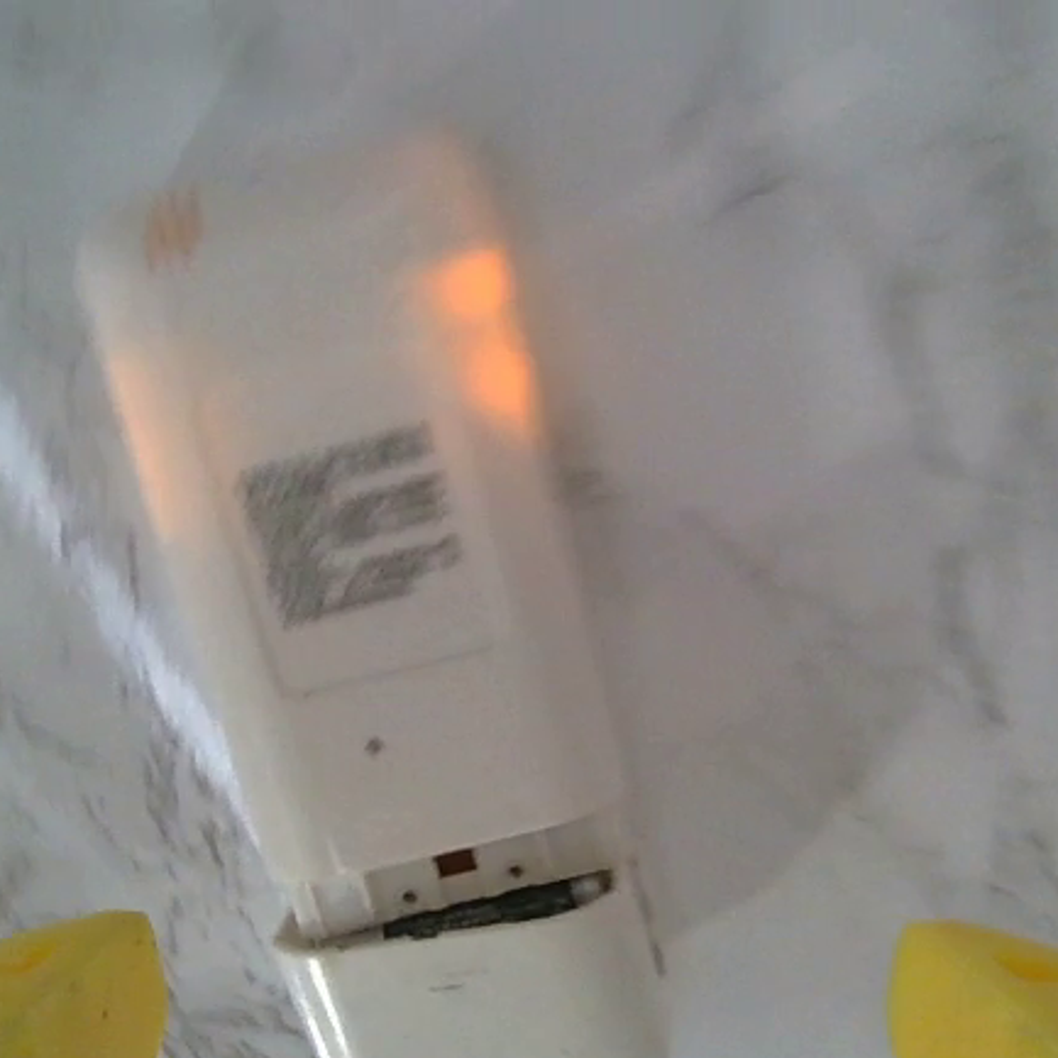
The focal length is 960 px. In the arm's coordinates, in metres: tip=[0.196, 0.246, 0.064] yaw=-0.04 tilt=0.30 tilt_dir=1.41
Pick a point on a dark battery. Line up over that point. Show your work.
Dark battery: at (472, 910)
Going straight down, the gripper lands at: (517, 821)
Offset right in the picture ~ -0.006 m
Offset up in the picture ~ -0.014 m
Picture right, in the arm's axes = (cos(yaw), sin(yaw)) = (cos(-0.04), sin(-0.04)) = (0.999, -0.040)
Picture up, in the arm's axes = (-sin(yaw), cos(yaw)) = (0.040, 0.999)
Move = offset right * picture right + offset up * picture up = -0.006 * (0.999, -0.040) + (-0.014) * (0.040, 0.999) = (-0.007, -0.014) m
Goal = tip + move = (0.196, 0.246) + (-0.007, -0.014) = (0.189, 0.232) m
Length of the move = sqrt((-0.007)**2 + (-0.014)**2) = 0.016 m
Lined up before the move (within 0.02 m)? 0.016 < 0.02, so yes
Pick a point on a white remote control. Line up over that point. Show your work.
White remote control: at (362, 587)
Going straight down, the gripper lands at: (517, 821)
Offset right in the picture ~ -0.020 m
Offset up in the picture ~ 0.032 m
Picture right, in the arm's axes = (cos(yaw), sin(yaw)) = (cos(-0.04), sin(-0.04)) = (0.999, -0.040)
Picture up, in the arm's axes = (-sin(yaw), cos(yaw)) = (0.040, 0.999)
Move = offset right * picture right + offset up * picture up = -0.020 * (0.999, -0.040) + 0.032 * (0.040, 0.999) = (-0.019, 0.033) m
Goal = tip + move = (0.196, 0.246) + (-0.019, 0.033) = (0.177, 0.279) m
Length of the move = sqrt((-0.019)**2 + 0.033**2) = 0.038 m
Lined up before the move (within 0.02 m)? 0.038 >= 0.02, so no
